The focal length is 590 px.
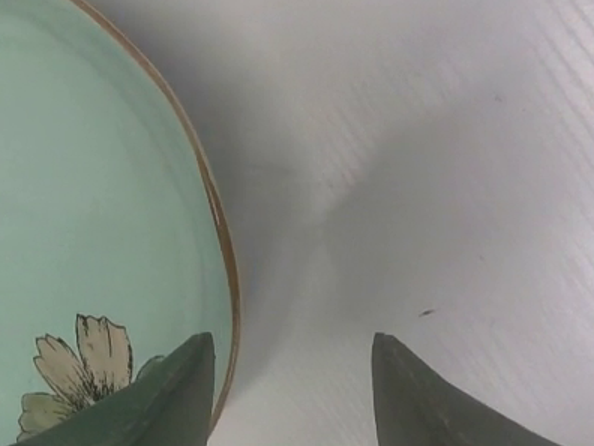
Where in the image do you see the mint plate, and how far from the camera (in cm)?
(23, 200), 23.7 cm

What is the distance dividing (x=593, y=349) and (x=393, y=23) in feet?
0.410

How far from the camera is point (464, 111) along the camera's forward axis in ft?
0.624

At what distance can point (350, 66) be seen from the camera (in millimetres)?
199

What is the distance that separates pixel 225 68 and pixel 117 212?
0.218ft

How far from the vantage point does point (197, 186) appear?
0.200 meters

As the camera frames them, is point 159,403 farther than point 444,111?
No

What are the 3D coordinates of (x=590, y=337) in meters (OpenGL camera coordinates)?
(0.098, -0.038, -0.191)

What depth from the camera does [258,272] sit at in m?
0.225

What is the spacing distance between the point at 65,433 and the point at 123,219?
0.476 feet

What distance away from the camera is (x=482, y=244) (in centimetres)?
19.6

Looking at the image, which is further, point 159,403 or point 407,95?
point 407,95

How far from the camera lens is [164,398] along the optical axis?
0.097m

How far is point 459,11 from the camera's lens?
0.607 feet

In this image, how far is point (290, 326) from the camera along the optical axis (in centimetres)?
22.6

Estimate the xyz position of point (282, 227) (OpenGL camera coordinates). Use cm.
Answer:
(-0.5, -0.2, -21.8)

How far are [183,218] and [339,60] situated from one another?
0.075 metres

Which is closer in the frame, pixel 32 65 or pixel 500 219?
pixel 500 219
